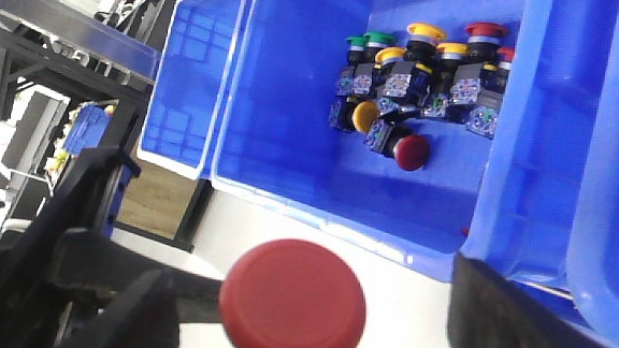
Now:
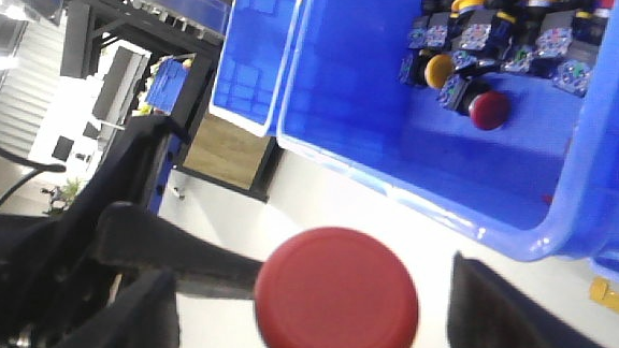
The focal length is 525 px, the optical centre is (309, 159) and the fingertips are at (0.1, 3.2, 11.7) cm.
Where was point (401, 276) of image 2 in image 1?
[351, 280]
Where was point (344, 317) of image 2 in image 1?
[302, 316]
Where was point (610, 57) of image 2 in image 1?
[514, 99]
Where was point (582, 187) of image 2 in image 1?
[496, 212]
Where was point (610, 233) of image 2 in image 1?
[520, 255]
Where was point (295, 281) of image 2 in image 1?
[257, 286]
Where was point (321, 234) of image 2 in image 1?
[280, 244]
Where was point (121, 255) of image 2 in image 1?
[79, 278]
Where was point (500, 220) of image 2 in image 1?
[426, 246]
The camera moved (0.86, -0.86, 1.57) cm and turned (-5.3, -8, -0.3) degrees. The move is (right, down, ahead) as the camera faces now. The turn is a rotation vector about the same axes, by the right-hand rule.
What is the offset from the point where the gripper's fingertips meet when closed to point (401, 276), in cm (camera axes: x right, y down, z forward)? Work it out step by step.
In image 1: (351, 280)
Lens distortion: small
Corrected for the turn = (351, 280) rotated by (5.3, 8, 0.3) degrees = (424, 232)
Disparity in y = 232 - 276 = -44 px
Pixels from centre = 232 - 159 = 73 px
Depth = (focal length * move down - pixels from centre * move ahead) / disparity = (525 * (-0.86) - 73 * 1.57) / (-44) = (-451.5 - 114.61) / (-44) = -566.11 / (-44) = 12.9 cm
Right of the camera = (x - centre x) * depth / focal length = (401 - 309) * 12.9 / 525 = 2.3 cm
Down from the camera = (y - centre y) * depth / focal length = (276 - 159) * 12.9 / 525 = 2.9 cm
From the fingertips = (right, down, depth) - fingertips = (2.3, 2.9, 12.9) - (0.1, 3.2, 11.7) = (2.2, -0.3, 1.2) cm
Between the fingers? maybe
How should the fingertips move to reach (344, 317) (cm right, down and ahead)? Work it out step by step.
In image 1: (302, 316)
Lens distortion: small
Corrected for the turn = (302, 316) rotated by (5.3, 8, 0.3) degrees = (374, 265)
Disparity in y = 265 - 317 = -52 px
Pixels from centre = 265 - 159 = 106 px
Depth = (focal length * move down - pixels from centre * move ahead) / disparity = (525 * (-0.86) - 106 * 1.57) / (-52) = (-451.5 - 166.42) / (-52) = -617.92 / (-52) = 11.9 cm
Right of the camera = (x - centre x) * depth / focal length = (344 - 309) * 11.9 / 525 = 0.8 cm
Down from the camera = (y - centre y) * depth / focal length = (317 - 159) * 11.9 / 525 = 3.6 cm
From the fingertips = (right, down, depth) - fingertips = (0.8, 3.6, 11.9) - (0.1, 3.2, 11.7) = (0.7, 0.4, 0.2) cm
Between the fingers? yes
